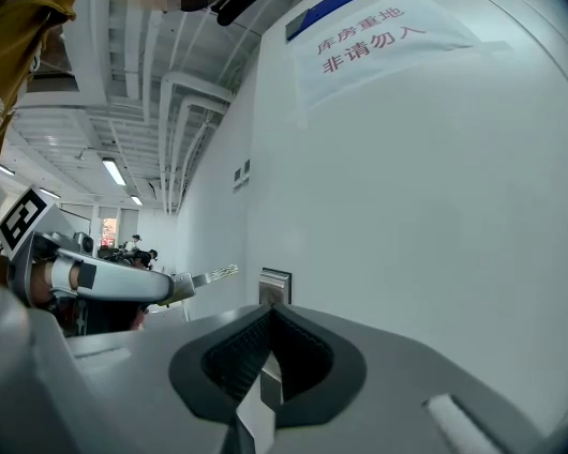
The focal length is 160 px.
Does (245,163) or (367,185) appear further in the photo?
(245,163)

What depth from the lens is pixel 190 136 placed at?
150.4 centimetres

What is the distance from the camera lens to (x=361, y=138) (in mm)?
182

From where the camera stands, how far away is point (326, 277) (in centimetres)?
20.7

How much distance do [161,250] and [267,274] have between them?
5.291 m

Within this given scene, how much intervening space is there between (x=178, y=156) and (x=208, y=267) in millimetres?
1658

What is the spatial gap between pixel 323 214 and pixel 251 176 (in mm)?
213

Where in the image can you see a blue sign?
(330, 9)

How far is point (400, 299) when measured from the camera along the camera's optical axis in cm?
14.1

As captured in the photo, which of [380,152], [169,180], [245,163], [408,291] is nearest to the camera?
[408,291]

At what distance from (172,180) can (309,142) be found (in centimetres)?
281.8

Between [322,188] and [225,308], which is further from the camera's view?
[225,308]

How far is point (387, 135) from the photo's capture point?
159 mm

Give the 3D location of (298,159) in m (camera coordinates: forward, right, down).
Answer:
(0.257, 0.025, -0.113)

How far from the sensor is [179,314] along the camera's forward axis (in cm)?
199.1

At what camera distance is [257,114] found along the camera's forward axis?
36.2 cm

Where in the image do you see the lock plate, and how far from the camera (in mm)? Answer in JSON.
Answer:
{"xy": [274, 285], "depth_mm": 263}

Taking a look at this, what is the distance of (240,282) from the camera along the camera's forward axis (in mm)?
622

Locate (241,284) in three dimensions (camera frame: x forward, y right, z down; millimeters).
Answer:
(618, -169, 232)

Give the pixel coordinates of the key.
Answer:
[212, 274]
